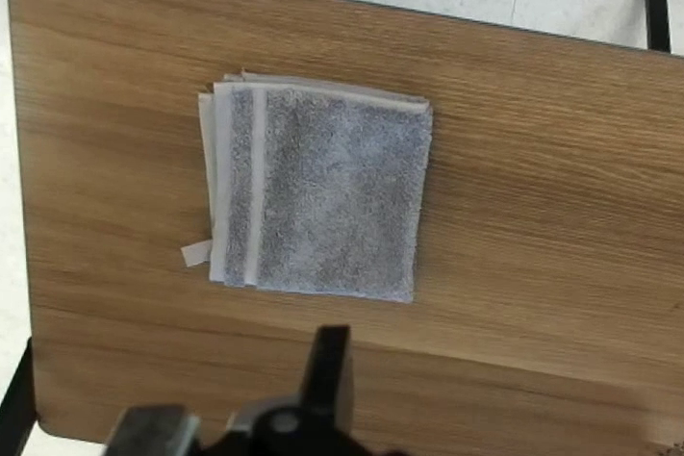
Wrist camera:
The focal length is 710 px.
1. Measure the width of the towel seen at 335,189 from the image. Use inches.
6.4
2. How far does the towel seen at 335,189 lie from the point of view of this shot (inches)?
20.8
